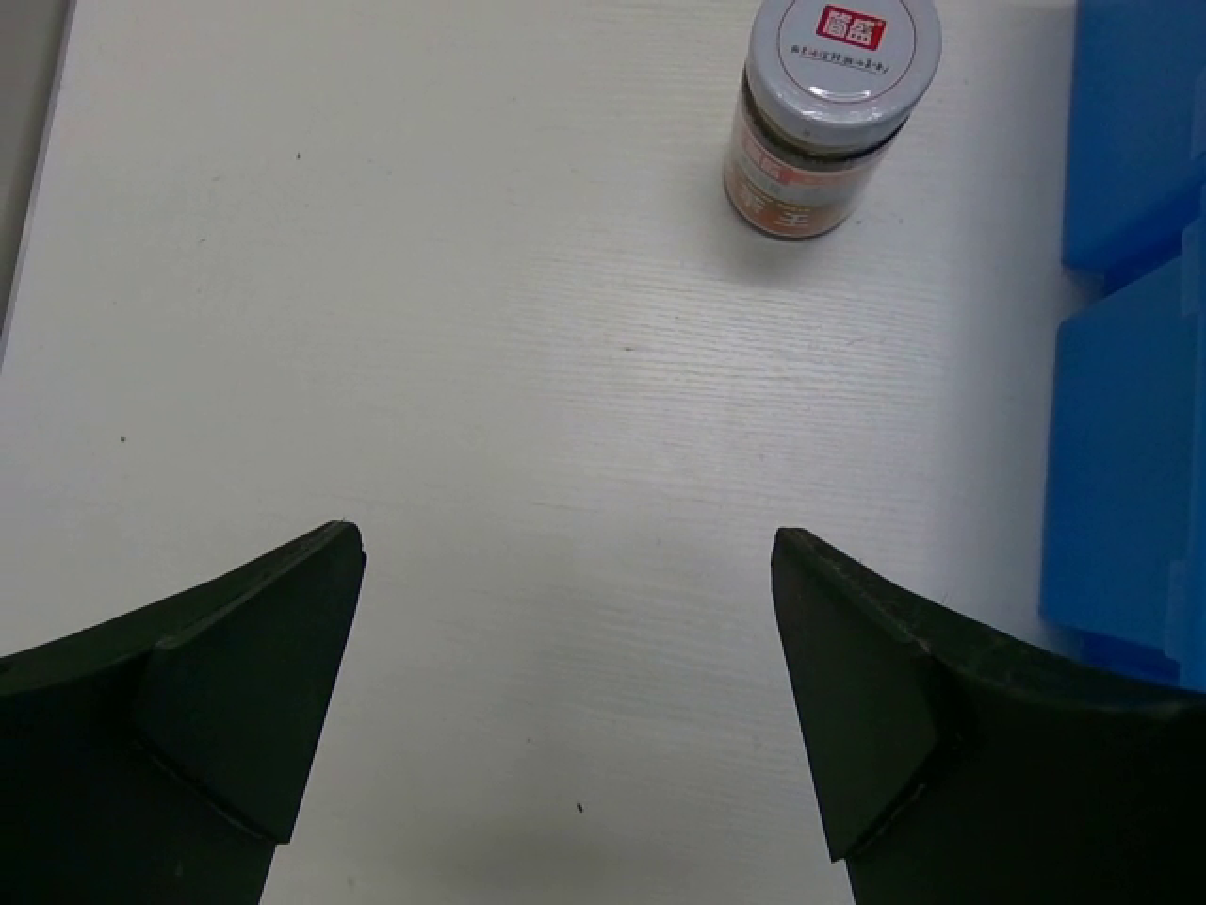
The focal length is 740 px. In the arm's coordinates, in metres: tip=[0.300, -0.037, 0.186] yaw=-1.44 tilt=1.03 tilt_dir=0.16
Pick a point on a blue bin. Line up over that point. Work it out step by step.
Blue bin: at (1137, 136)
Where the gripper would land: (599, 554)
Gap right in the image ≈ 0.198 m
Gap up in the image ≈ 0.148 m
Image right, in the arm's axes = (cos(yaw), sin(yaw)) = (cos(-1.44), sin(-1.44)) = (0.130, -0.991)
Image up, in the arm's axes = (-sin(yaw), cos(yaw)) = (0.991, 0.130)
Move = gap right × image right + gap up × image up = 0.198 × (0.130, -0.991) + 0.148 × (0.991, 0.130) = (0.172, -0.177) m
New position = tip + move = (0.300, -0.037) + (0.172, -0.177) = (0.472, -0.214) m
Length of the move = √(0.172² + (-0.177)²) = 0.247 m
Lined up already (within 0.02 m)? 0.247 ≥ 0.02, so no
